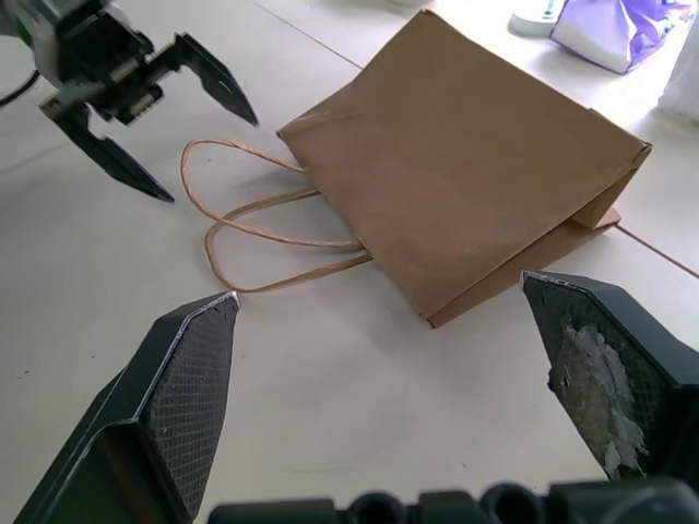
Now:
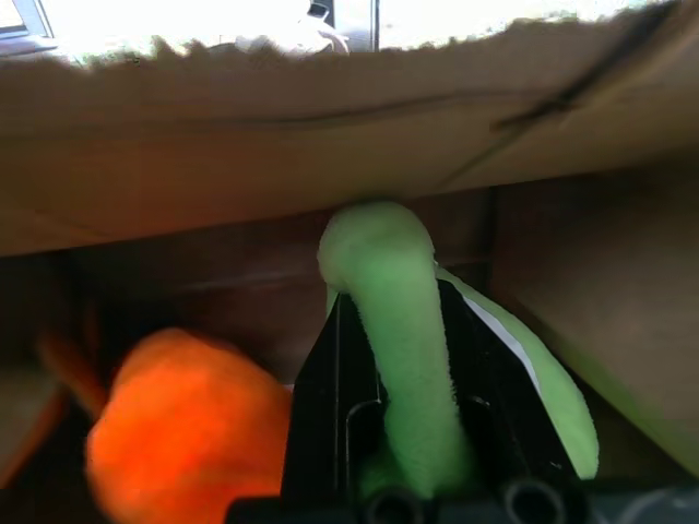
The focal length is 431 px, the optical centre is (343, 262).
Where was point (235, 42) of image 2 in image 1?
out of view
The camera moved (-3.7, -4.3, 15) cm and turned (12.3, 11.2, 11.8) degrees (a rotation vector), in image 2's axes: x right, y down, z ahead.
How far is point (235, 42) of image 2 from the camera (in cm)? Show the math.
In image 1: out of view, so can't triangulate
Depth by eye ≈ 5.4 cm
